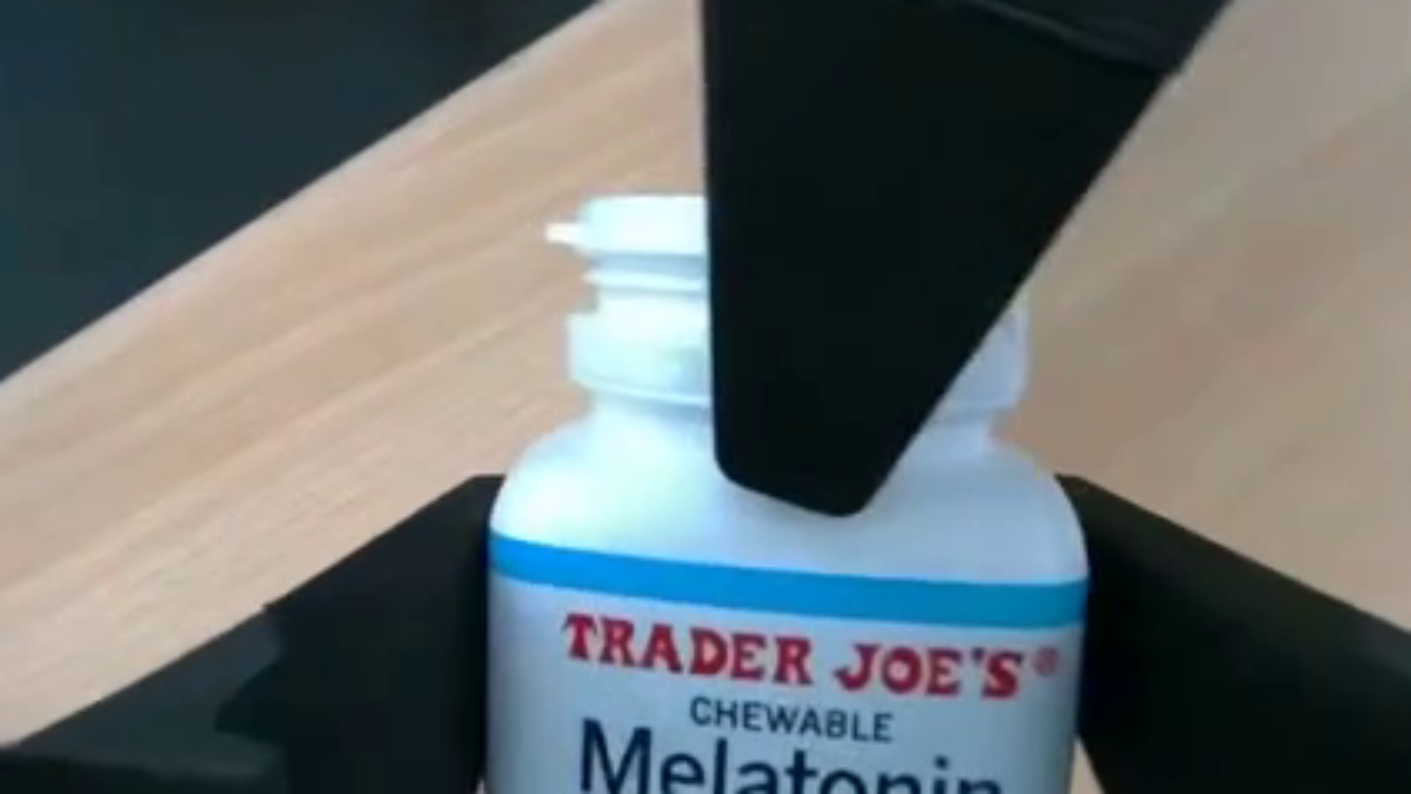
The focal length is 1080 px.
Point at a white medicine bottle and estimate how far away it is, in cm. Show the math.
Location: (782, 672)
Opposite edges: (491, 567), (1084, 576)
Size in the image = sqrt((1084 - 491)^2 + (576 - 567)^2) = 593 px
Actual size ≈ 4.6 cm
Depth = focal length * actual size / size in the image = 1080 * 4.6 / 593 = 8.4 cm
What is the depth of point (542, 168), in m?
0.182
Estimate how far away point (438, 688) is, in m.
0.083
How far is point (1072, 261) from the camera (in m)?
0.174
